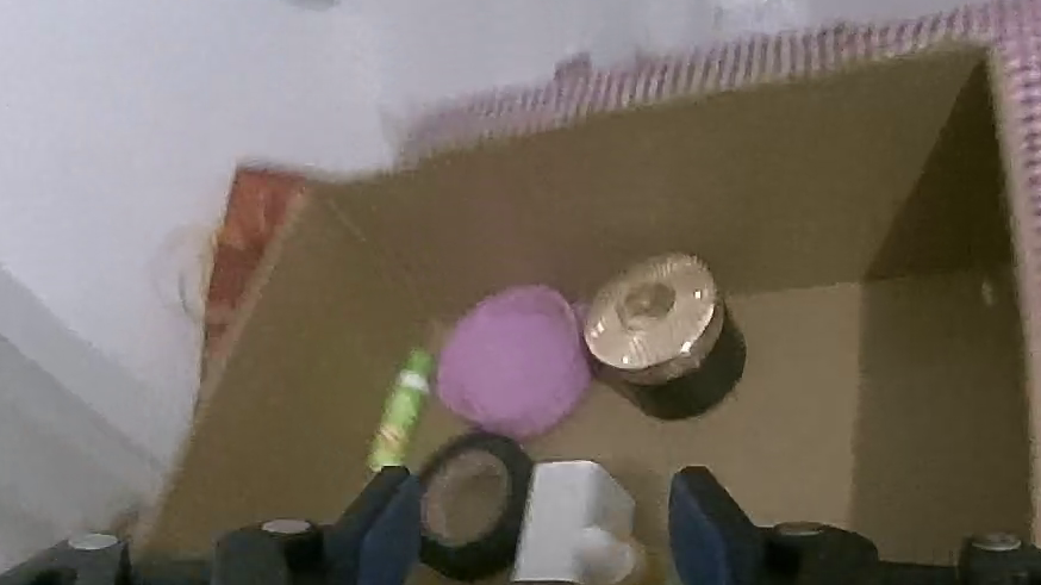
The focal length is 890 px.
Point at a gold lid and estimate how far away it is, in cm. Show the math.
Pixel: (655, 319)
Edges: (586, 344), (719, 299)
Span in the image = sqrt((719 - 586)**2 + (344 - 299)**2) = 140 px
True span ~ 5.6 cm
Distance from the camera = focal length * true span / span in the image = 890 * 5.6 / 140 = 35.6 cm
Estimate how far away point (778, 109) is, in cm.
30.2
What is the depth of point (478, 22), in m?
1.141
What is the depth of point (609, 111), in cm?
32.9
